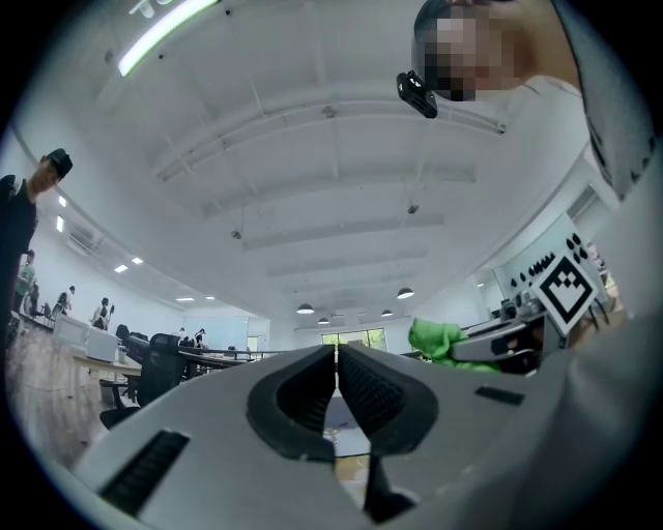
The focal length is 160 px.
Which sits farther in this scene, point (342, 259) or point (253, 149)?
point (342, 259)

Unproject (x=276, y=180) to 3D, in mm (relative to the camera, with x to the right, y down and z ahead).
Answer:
(-917, -1394, 2330)

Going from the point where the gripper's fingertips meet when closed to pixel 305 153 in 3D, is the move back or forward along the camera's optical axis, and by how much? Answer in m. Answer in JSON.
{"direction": "forward", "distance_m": 1.869}

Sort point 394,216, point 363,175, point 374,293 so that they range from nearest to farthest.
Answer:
point 363,175
point 394,216
point 374,293

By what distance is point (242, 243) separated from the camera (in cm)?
354.4

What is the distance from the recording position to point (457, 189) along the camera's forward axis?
2506 mm

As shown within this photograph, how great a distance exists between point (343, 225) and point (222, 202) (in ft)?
8.26

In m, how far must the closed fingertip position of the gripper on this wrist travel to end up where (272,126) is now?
2.37

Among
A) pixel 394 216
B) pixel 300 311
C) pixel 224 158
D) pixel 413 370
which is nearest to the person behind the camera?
pixel 413 370

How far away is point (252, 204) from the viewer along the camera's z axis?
8.664 feet

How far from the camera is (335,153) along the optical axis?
2.00 meters

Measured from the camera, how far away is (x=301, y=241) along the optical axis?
12.097 feet

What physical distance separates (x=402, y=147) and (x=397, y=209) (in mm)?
1328

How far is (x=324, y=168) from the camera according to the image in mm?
2226

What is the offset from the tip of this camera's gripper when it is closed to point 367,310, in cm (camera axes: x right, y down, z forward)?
(143.0, 178.6, 589.5)

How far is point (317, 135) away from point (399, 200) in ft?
6.37

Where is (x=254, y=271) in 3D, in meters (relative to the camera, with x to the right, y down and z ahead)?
(-2.259, 0.221, 4.299)

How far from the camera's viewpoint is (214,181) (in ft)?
6.86

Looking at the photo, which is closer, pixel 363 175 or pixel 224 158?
pixel 224 158

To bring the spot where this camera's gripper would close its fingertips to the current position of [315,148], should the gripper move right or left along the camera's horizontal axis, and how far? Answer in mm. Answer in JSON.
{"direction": "left", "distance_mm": 235}

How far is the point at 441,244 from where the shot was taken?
3.93 meters

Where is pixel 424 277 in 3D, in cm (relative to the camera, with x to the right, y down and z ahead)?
(329.5, 48.8, 503.6)

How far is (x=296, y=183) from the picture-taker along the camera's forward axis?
2427 millimetres

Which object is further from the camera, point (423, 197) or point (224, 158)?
point (423, 197)

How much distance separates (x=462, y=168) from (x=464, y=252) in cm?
298.4

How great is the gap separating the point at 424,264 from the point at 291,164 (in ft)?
15.24

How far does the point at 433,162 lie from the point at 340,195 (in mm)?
1746
